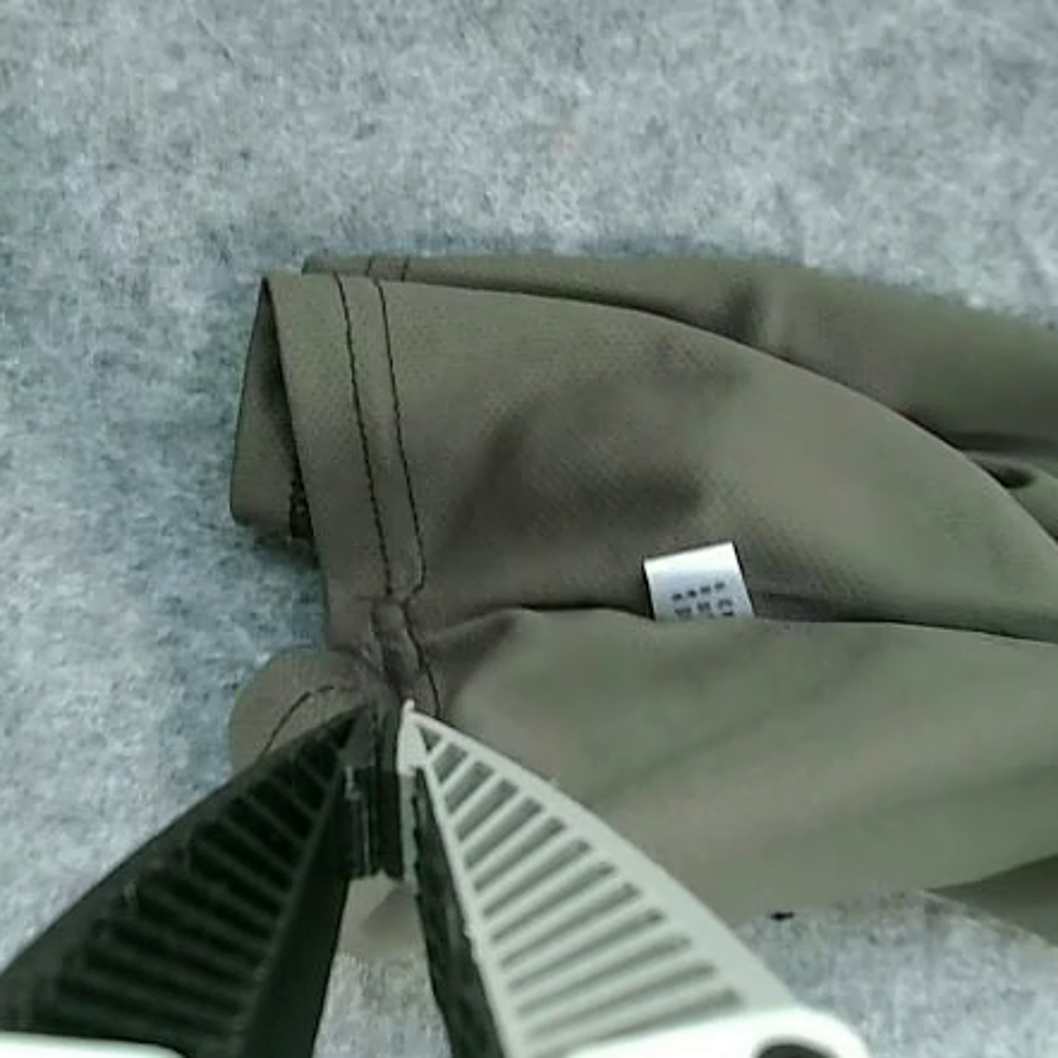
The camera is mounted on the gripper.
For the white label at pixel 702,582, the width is 1.8cm.
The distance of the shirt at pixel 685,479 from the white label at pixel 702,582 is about 2.0cm.
